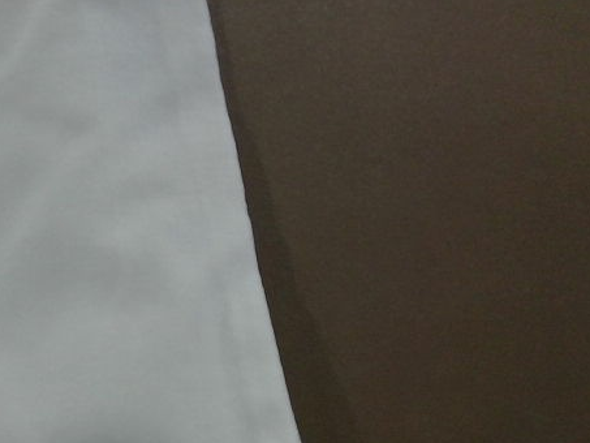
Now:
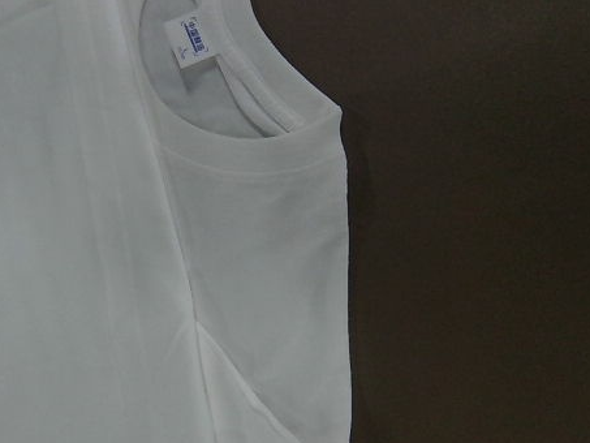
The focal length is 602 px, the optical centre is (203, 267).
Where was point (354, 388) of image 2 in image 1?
out of view
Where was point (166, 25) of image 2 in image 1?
out of view
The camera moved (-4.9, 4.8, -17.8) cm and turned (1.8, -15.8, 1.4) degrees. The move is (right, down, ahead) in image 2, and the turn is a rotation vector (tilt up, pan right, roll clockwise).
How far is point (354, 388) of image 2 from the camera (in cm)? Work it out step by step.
Same point in image 1: out of view, so can't triangulate
Depth ≈ 32.9 cm
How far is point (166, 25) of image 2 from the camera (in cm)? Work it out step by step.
Same point in image 1: out of view, so can't triangulate
Depth ≈ 36.2 cm
